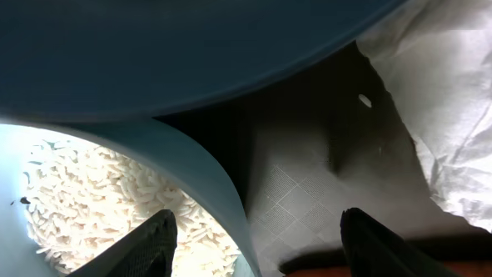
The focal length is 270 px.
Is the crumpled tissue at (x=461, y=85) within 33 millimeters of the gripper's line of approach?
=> No
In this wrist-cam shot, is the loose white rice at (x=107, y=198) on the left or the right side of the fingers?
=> Left, as far as I can tell.
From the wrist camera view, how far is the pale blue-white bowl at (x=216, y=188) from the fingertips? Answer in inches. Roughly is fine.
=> Around 1 inch to the pale blue-white bowl at (x=216, y=188).
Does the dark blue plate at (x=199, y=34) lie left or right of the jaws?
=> Left, judging by the image.
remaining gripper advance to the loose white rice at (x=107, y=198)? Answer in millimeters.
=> That'd be 13 millimeters.
